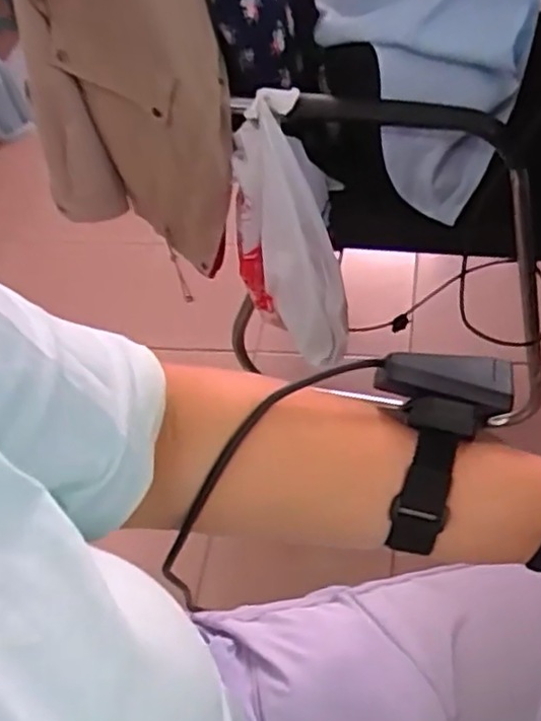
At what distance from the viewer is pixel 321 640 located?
1.438ft

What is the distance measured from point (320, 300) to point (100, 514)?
2.455 feet

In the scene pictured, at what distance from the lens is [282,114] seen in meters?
0.945

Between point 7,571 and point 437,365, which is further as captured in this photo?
point 437,365

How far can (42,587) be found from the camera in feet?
0.727

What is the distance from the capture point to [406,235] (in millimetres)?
1043

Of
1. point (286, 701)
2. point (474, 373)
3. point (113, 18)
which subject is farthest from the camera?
point (113, 18)

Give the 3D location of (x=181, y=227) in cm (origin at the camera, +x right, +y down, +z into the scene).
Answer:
(-12.7, -19.5, 107.7)

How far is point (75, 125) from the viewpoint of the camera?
0.982m

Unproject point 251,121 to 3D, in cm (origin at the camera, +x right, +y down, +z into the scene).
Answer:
(-2.2, -31.1, 94.4)

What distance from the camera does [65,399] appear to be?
0.284 metres

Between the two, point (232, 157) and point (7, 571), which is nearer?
point (7, 571)

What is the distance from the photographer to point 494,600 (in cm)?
44.0

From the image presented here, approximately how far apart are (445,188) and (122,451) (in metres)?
0.752

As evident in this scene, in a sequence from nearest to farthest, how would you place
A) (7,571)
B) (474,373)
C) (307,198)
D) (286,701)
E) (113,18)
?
1. (7,571)
2. (474,373)
3. (286,701)
4. (113,18)
5. (307,198)

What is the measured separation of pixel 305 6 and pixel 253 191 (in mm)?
286

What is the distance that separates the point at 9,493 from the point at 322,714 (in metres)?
0.260

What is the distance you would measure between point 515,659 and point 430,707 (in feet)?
0.211

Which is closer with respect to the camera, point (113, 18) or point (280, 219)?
point (113, 18)

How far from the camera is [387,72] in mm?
918

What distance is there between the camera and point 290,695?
1.358ft

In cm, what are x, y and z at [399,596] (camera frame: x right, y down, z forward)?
(9.0, 16.4, 48.2)

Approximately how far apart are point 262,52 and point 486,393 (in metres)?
0.769
